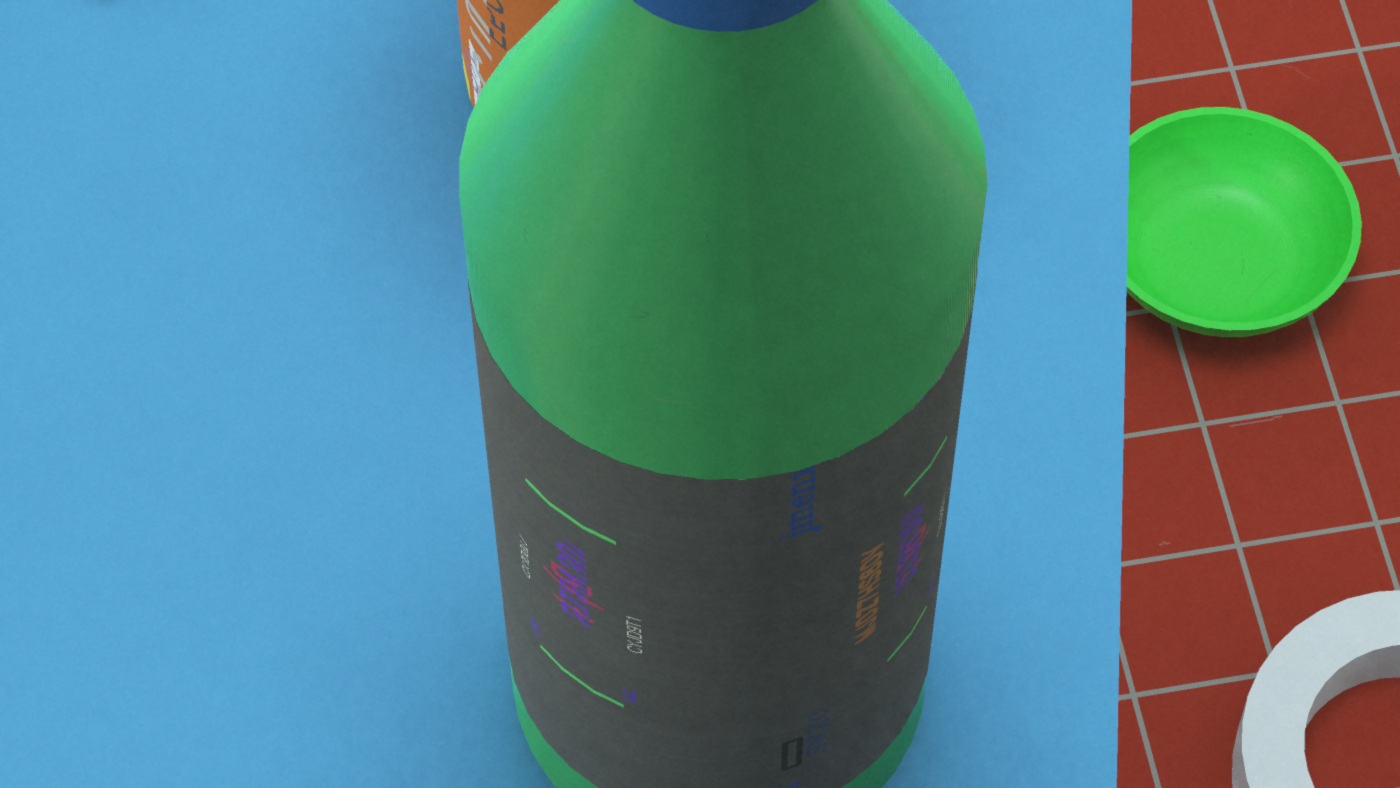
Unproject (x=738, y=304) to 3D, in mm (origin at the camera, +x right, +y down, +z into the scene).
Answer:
(5, -11, 424)

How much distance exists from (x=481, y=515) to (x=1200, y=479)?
616 millimetres

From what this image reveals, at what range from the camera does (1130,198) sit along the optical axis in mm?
1212

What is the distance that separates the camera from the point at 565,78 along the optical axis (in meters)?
0.422

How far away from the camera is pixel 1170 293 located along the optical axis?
1201 mm

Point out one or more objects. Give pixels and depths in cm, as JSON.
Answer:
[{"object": "bowl", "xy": [1235, 222], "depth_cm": 121.7}]

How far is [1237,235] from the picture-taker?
1214 millimetres

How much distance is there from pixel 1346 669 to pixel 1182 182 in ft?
0.656

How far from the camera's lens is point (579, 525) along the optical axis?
1.548ft

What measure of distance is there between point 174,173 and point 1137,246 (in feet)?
2.085

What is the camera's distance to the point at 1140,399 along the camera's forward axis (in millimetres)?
1184

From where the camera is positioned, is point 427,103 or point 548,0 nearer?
point 548,0

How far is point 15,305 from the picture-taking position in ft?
1.999

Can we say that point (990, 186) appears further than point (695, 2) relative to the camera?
Yes

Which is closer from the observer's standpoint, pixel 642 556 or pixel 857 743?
pixel 642 556

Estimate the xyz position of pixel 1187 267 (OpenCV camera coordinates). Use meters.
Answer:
(0.170, -0.044, 1.207)

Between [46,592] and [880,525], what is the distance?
6.73 inches

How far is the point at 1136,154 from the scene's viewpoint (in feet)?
3.967
